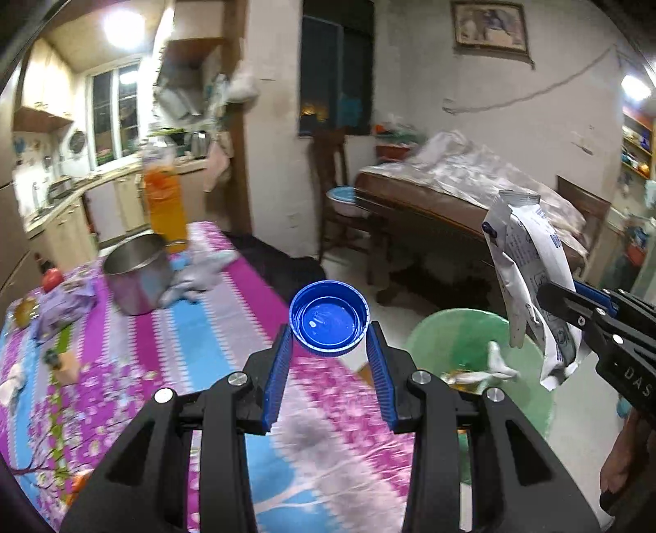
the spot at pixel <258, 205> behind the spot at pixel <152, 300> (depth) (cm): 114
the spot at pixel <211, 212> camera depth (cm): 155
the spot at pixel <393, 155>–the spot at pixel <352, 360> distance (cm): 152
